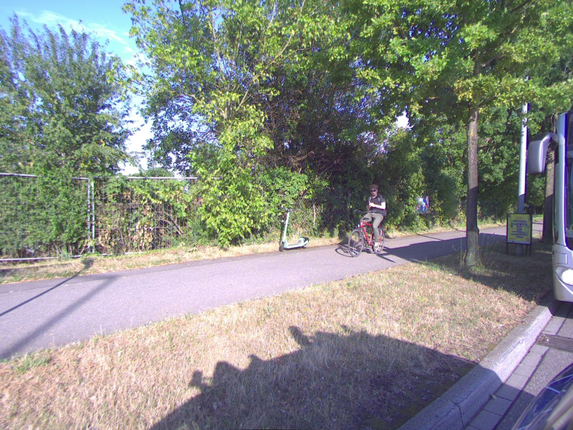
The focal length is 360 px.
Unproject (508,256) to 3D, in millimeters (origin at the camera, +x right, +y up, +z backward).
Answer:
(6219, -1118, -10280)

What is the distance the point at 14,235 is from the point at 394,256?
910cm

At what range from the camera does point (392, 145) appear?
13786mm

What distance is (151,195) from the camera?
9.34 metres

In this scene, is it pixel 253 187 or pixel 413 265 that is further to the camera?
pixel 253 187

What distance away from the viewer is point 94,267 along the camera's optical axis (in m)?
6.50

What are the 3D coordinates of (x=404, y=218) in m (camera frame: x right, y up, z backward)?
(5.43, -0.13, -16.63)

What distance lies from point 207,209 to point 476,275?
6494 mm

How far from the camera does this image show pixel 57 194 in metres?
7.89

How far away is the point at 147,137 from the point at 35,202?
4.69 metres

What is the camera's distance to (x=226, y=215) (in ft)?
26.7

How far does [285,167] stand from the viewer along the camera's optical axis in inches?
473

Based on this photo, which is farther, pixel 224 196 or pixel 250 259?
pixel 224 196

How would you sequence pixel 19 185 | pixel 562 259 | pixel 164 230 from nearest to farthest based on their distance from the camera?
pixel 562 259 < pixel 19 185 < pixel 164 230

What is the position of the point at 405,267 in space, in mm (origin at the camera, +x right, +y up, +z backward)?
(2609, -1111, -7952)

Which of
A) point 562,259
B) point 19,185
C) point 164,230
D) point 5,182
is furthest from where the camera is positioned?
point 164,230

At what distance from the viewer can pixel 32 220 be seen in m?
7.64

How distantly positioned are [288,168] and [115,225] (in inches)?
225

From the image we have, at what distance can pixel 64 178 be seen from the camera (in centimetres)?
785

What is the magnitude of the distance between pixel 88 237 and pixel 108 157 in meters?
1.91

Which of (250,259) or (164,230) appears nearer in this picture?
(250,259)

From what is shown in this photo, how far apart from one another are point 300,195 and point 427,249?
169 inches

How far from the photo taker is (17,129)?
7.92 m
